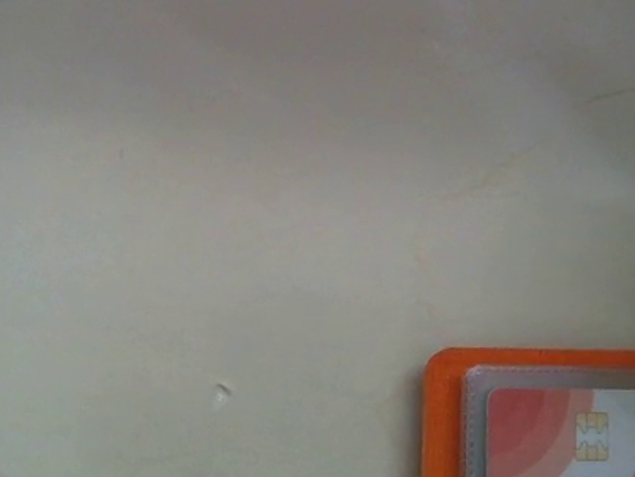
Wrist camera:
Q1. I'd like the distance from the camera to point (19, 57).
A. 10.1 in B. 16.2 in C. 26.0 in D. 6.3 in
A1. D

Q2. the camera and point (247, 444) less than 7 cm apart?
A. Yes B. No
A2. B

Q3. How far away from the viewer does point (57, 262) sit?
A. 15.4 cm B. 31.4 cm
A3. A

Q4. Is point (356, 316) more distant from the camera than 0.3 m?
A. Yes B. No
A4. B

